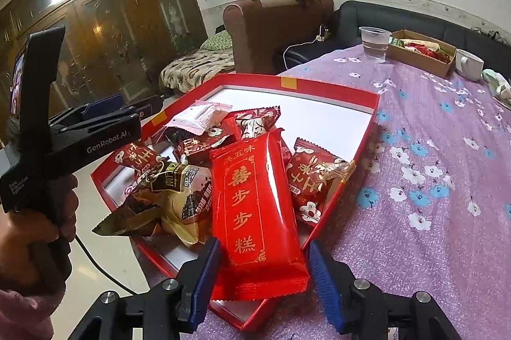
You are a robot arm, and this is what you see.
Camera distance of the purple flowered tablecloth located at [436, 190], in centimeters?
Approximately 16.1 centimeters.
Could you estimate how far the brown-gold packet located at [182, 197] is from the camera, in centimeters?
Approximately 14.6 centimeters.
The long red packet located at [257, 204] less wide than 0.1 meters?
Yes.
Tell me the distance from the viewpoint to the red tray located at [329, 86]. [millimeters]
Approximately 246 millimeters.
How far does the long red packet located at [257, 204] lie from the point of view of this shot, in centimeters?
Approximately 12.2 centimeters.
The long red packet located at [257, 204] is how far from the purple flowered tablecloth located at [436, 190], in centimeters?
Approximately 17.1 centimeters.
